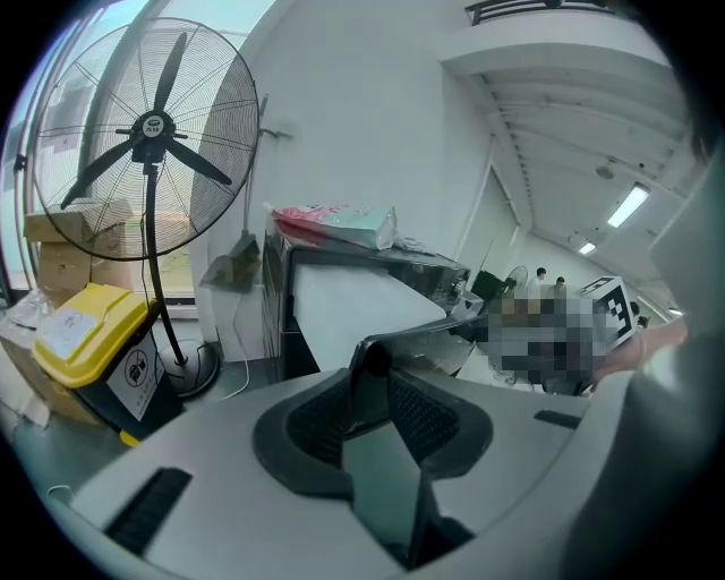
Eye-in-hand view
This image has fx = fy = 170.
Camera-wise, the point at (358, 374) or the point at (248, 320), which is closer?
=> The point at (358, 374)
Which of these is closer to the viewer: the point at (390, 256) or the point at (431, 146)?
=> The point at (390, 256)
Of the point at (425, 262) and the point at (442, 433), which lies nearer to the camera?
=> The point at (442, 433)
Camera-to-point at (493, 354) range?
=> Around 6.6 in
